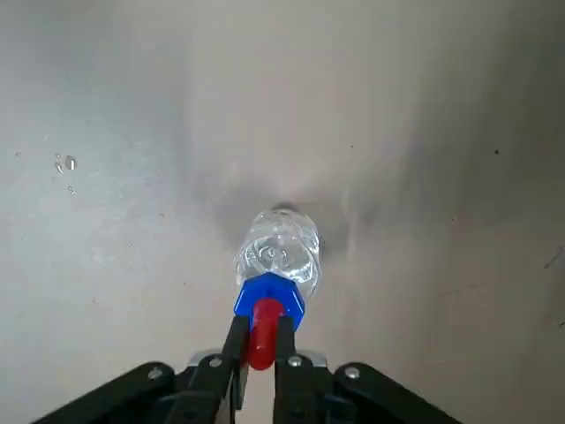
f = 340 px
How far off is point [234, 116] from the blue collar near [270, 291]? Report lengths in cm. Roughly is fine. about 14 cm
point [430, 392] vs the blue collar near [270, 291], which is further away point [430, 392]
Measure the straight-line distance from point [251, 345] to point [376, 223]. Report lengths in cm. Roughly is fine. about 16 cm
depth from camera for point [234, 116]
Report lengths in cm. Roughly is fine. about 25 cm
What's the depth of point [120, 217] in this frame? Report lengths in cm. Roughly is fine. about 28 cm
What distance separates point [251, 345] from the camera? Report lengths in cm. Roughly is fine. about 14 cm
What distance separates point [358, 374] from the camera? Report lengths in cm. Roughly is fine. about 10 cm
